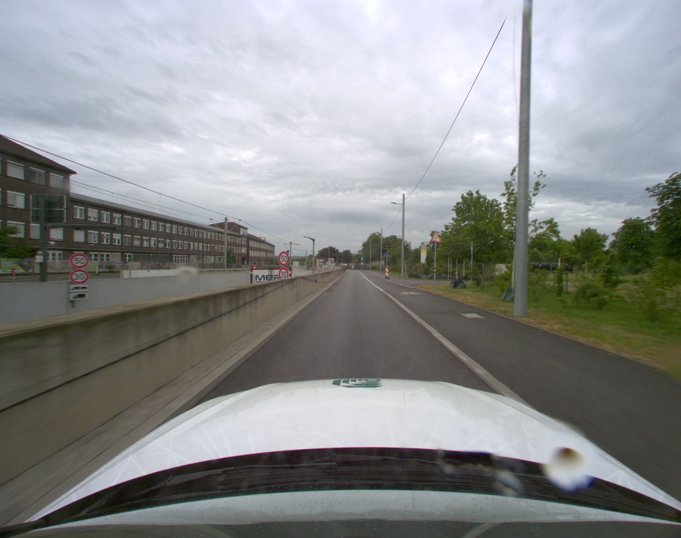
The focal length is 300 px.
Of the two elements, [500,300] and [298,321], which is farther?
[500,300]

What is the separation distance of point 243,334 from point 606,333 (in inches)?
298

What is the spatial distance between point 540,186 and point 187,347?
534 inches

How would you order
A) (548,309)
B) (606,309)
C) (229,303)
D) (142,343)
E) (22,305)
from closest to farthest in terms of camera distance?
(142,343) < (229,303) < (548,309) < (606,309) < (22,305)

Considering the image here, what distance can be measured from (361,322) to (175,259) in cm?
8288

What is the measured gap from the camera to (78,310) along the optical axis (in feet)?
9.51

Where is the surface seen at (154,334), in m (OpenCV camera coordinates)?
(-2.10, 0.73, 3.49)

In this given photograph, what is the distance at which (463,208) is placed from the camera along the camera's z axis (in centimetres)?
6046

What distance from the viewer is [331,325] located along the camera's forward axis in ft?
25.9

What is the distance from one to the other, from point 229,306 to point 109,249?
66204mm

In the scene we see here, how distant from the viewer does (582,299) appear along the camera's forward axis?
12.9 m

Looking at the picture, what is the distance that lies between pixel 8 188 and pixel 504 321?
2279 inches

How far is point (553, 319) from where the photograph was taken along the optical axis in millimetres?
7601

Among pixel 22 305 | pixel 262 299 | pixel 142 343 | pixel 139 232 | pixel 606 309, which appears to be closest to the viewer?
pixel 142 343

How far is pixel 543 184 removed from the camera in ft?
38.7

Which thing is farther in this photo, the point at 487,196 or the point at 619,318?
the point at 487,196

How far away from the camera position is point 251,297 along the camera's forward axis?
6763 millimetres

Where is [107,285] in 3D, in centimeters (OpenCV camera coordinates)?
(-1091, 76, 1457)

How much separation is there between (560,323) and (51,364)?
8857 mm

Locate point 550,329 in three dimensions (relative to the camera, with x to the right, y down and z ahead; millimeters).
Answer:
(4657, 1316, 6480)

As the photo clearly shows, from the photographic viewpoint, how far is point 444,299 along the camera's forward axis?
12.5m

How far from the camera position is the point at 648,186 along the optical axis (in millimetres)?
31429
